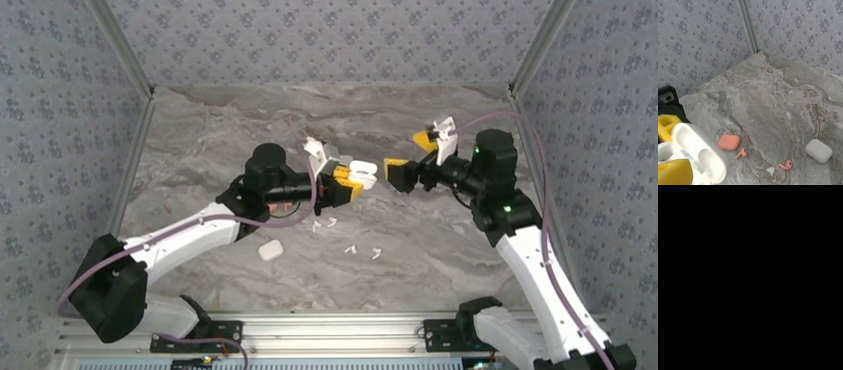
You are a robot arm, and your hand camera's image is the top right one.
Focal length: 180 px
What's the forward offset of the open case seen at 695,161 from the fingertips along the tool axis, in cm? Leave out the unit. 3.1
left or right to line up w/ the salmon-orange closed case seen at 729,142? left
Is the open case seen at 695,161 right of the gripper or left of it? left
I need to line up with the white closed case seen at 818,150. How far sideways, in cm? right: 9.8
Tell me how much farther the gripper must advance to line up with the salmon-orange closed case seen at 729,142. (Unit: cm) Leave out the unit. 30.5
Determine if the end effector, advanced 54 cm along its pointing direction, would still be short of the white closed case seen at 818,150. Yes or no? no
